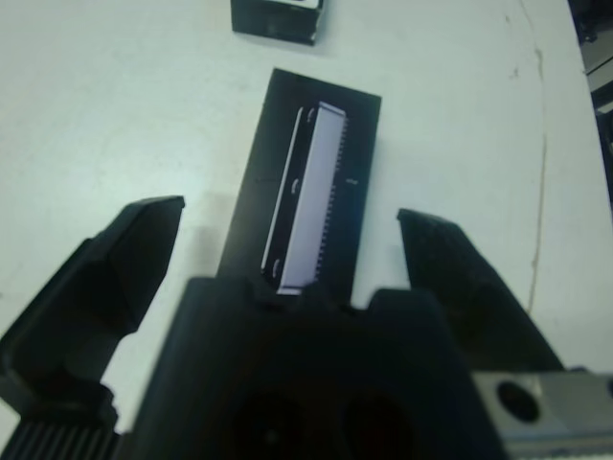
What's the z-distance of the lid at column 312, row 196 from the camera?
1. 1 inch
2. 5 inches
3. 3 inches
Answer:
2
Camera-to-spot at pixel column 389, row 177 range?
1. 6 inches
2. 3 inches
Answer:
1
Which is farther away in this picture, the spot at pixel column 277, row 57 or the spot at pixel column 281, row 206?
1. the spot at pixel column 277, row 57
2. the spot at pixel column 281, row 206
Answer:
1
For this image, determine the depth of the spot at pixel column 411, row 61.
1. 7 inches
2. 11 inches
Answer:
1
